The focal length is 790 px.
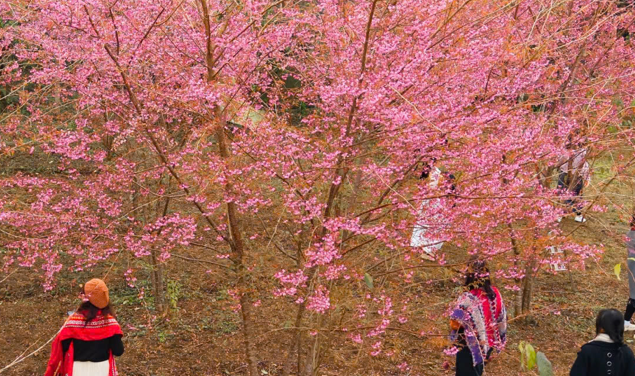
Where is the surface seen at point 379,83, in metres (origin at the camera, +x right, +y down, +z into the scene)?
(0.36, -0.62, 4.77)

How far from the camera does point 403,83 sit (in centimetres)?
489

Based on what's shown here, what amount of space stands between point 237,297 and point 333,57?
6.68ft

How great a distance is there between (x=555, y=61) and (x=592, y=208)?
6.91 ft

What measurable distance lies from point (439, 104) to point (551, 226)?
349 cm

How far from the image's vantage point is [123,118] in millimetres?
5975

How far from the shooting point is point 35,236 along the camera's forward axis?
299 inches

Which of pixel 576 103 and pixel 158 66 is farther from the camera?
pixel 576 103

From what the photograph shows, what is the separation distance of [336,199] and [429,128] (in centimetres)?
73

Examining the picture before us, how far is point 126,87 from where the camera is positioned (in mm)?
4913

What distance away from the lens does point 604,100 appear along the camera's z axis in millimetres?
8848

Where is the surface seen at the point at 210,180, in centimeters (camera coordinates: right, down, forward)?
(-69, -4, 499)

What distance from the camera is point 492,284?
6.50 m

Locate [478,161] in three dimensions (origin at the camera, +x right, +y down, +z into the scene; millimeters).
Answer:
(1142, -186, 5774)

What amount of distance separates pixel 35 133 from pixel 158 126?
235cm

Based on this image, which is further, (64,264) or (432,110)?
(64,264)

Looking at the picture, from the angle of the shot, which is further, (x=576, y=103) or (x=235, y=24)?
(x=576, y=103)

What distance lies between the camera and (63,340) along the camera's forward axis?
205 inches

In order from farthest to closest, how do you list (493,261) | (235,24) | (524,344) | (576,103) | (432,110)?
1. (576,103)
2. (493,261)
3. (235,24)
4. (432,110)
5. (524,344)

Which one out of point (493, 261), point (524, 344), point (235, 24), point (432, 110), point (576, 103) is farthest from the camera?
point (576, 103)

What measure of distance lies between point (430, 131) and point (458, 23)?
0.95 meters

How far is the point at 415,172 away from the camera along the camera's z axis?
5.25 metres

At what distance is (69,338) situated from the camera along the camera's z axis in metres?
5.20
